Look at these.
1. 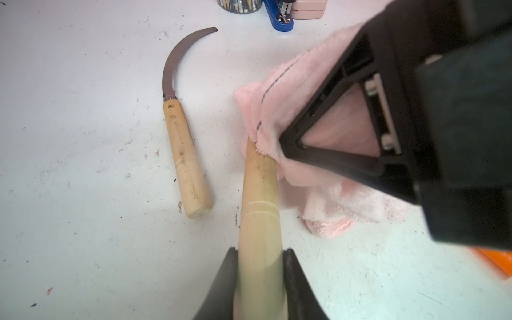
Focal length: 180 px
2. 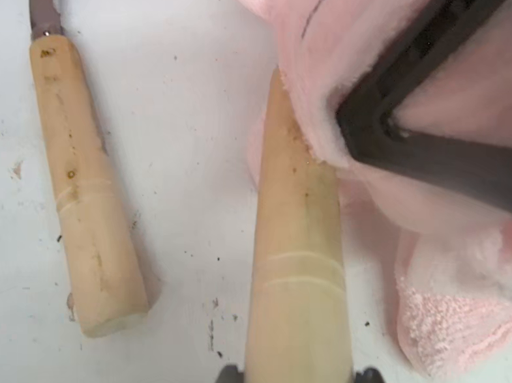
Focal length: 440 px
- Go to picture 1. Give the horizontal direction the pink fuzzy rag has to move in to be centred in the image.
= left
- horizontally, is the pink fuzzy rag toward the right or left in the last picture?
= right
